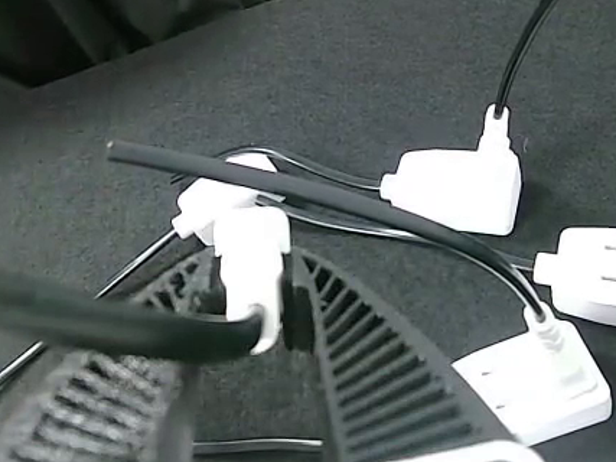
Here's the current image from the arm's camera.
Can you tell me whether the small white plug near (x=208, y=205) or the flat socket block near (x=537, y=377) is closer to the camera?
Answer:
the flat socket block
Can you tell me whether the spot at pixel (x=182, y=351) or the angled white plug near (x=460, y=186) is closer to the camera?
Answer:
the spot at pixel (x=182, y=351)
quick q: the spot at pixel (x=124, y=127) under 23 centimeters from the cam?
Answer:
no
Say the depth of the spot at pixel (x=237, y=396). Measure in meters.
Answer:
approximately 0.273 meters
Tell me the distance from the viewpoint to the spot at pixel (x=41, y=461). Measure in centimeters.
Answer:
approximately 8.3 centimeters
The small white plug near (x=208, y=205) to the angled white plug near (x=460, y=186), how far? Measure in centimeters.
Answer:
approximately 11.4 centimeters
